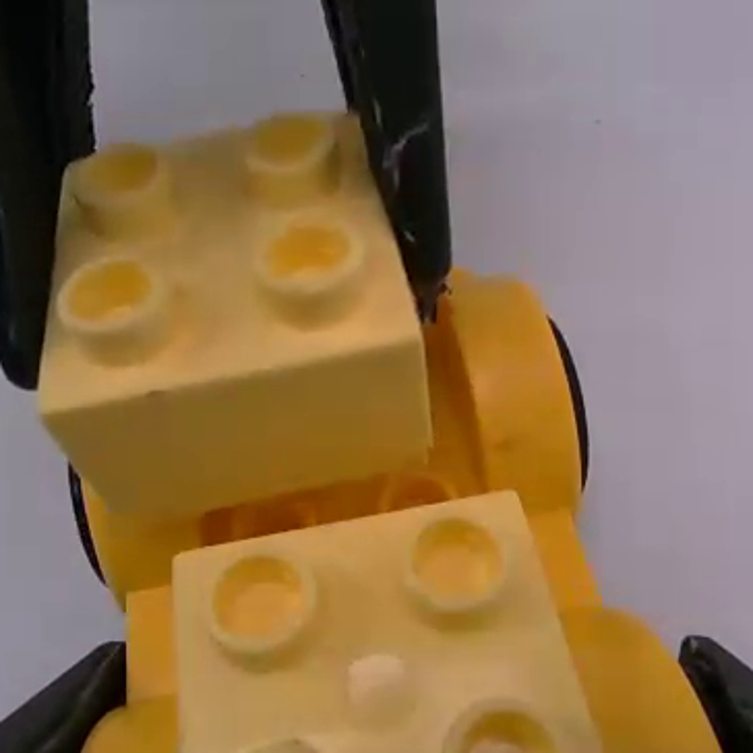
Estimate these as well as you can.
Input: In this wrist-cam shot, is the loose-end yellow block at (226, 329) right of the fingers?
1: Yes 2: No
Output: 2
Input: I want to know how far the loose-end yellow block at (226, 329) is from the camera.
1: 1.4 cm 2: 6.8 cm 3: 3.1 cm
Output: 2
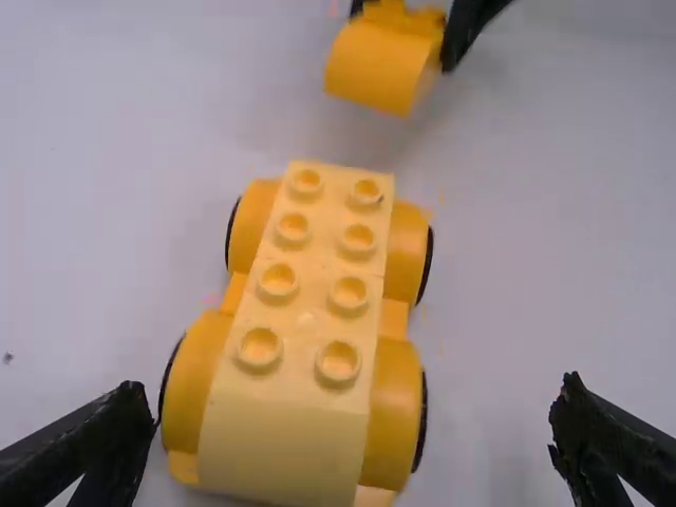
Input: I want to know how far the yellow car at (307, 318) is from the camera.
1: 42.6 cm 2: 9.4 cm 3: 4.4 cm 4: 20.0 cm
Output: 2
